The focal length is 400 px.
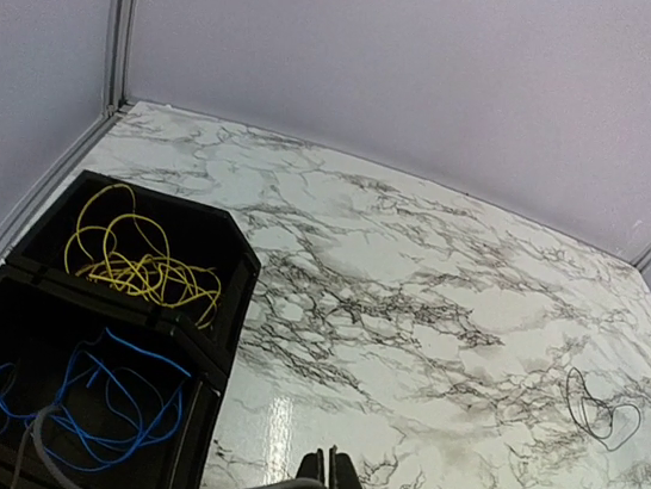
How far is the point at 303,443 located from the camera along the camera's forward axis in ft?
0.930

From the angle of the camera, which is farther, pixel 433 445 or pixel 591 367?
pixel 591 367

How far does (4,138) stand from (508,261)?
2.274 feet

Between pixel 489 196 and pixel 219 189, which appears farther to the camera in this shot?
pixel 489 196

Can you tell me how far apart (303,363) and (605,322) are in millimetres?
525

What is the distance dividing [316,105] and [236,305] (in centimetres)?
40.6

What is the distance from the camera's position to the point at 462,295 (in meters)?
0.475

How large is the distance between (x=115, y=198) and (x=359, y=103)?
0.422 m

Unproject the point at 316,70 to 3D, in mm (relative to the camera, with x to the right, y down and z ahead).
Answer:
(-13, -267, 582)

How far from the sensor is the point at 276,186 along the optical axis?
1.681 ft

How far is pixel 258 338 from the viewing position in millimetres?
343

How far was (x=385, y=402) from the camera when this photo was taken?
0.333m

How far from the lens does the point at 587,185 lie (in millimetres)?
679

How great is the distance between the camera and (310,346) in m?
0.354

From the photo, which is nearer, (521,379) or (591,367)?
(521,379)

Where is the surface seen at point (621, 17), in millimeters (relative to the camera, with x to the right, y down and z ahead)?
(484, -378, 466)

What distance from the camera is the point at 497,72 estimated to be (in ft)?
1.842

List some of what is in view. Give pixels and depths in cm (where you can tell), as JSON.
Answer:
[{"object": "black bin", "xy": [233, 313], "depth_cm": 31.4}, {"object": "yellow cable", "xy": [143, 259]}, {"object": "blue cable", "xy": [97, 384]}]
